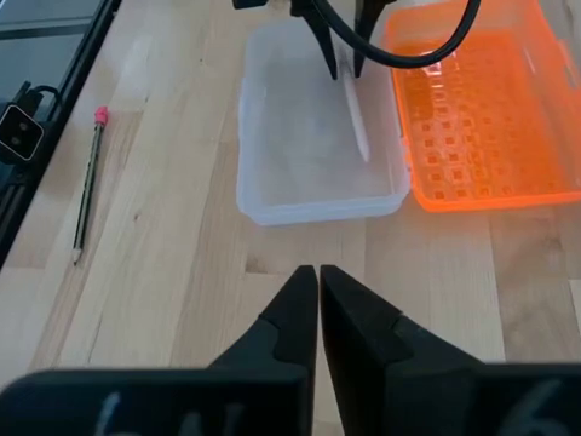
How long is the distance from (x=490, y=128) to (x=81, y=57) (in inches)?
18.40

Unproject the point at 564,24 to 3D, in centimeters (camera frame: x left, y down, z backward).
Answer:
(-26.8, -18.9, -38.2)

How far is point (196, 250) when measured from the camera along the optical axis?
33.5cm

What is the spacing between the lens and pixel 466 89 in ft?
1.183

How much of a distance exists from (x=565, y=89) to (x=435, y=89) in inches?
4.03

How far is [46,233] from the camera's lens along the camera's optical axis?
0.372m

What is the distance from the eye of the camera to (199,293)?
0.317 metres

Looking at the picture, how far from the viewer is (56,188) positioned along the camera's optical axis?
39.5cm

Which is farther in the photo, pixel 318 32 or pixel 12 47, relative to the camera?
pixel 12 47

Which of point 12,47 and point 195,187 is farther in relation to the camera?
point 12,47

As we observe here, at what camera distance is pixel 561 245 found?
0.288 meters

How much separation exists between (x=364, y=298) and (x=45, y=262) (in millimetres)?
366

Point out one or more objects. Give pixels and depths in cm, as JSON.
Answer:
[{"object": "thin white stick", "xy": [360, 121], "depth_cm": 35.4}]

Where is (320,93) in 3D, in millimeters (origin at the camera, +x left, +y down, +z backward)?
(-29, -123, -390)

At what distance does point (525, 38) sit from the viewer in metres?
0.368

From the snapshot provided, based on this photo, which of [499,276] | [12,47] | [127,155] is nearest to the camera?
[499,276]

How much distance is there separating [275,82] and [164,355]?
11.04 inches

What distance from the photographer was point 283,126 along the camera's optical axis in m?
0.379
